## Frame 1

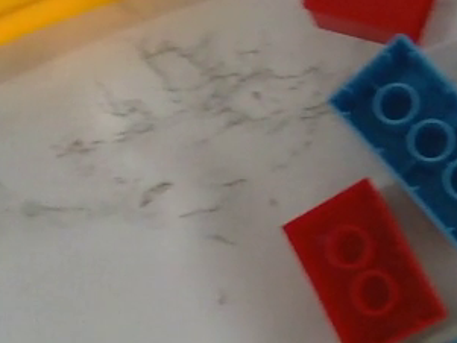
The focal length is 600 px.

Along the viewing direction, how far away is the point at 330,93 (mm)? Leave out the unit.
216
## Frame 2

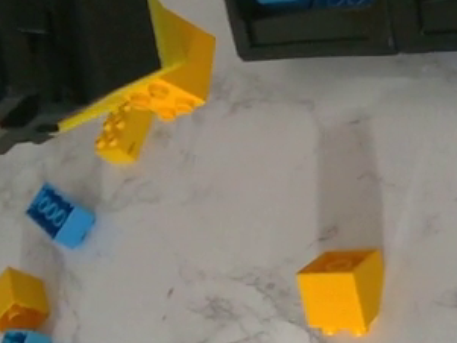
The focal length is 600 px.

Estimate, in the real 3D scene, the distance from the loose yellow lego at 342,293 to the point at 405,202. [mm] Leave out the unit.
64
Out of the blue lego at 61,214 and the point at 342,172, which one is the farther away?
blue lego at 61,214
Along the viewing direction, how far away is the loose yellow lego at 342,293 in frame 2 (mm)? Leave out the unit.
271
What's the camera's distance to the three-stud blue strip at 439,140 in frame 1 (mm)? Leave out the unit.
182
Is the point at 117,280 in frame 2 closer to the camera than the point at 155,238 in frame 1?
No.
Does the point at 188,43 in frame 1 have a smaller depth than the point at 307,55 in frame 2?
Yes.
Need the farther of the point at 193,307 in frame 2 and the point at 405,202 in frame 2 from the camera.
point at 193,307 in frame 2
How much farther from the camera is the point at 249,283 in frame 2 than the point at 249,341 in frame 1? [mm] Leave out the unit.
134
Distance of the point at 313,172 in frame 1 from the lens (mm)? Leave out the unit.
212
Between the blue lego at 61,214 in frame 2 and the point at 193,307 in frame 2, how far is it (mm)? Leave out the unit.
155
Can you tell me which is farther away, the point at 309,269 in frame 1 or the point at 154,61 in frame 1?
point at 154,61 in frame 1
